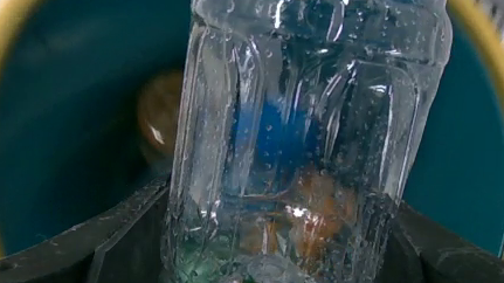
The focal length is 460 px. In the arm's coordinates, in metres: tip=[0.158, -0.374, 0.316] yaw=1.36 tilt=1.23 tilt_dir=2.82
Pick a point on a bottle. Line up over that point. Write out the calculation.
Bottle: at (320, 41)
Spot straight below the gripper: (270, 185)
Gap right in the picture ≈ -0.006 m, after correcting for the viewing angle (in raw pixels, the point is right of the landing spot)
Gap up in the picture ≈ 0.016 m
Picture right, in the arm's axes = (cos(yaw), sin(yaw)) = (cos(1.36), sin(1.36)) = (0.209, 0.978)
Picture up, in the arm's axes = (-sin(yaw), cos(yaw)) = (-0.978, 0.209)
Move = gap right * picture right + gap up * picture up = -0.006 * (0.209, 0.978) + 0.016 * (-0.978, 0.209) = (-0.017, -0.003) m
New position = tip + move = (0.158, -0.374) + (-0.017, -0.003) = (0.141, -0.377) m
Distance to move = sqrt((-0.017)^2 + (-0.003)^2) = 0.017 m
Already lined up (within 0.02 m)? 0.017 < 0.02, so yes
